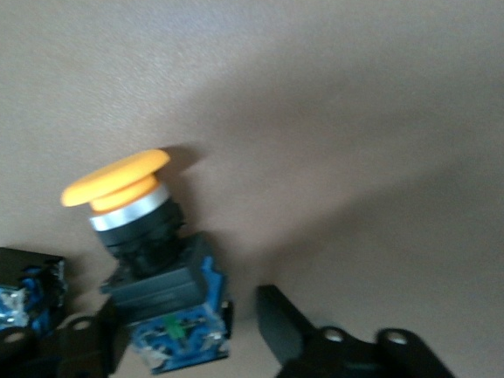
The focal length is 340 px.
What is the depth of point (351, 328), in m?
0.144
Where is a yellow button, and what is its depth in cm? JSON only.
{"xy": [120, 183], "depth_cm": 11.0}
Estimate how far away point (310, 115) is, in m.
0.127
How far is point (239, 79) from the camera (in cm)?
12.8
